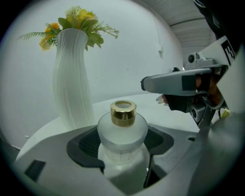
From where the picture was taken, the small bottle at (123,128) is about 66 millimetres away.
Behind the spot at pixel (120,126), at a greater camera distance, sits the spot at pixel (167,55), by 578 millimetres.
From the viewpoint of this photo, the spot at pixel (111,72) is 385 millimetres away.
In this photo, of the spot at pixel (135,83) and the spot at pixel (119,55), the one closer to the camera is the spot at pixel (119,55).
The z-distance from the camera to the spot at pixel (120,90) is 453 millimetres.
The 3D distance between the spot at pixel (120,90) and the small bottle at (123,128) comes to 398 millimetres.
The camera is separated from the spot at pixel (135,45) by 401 millimetres.
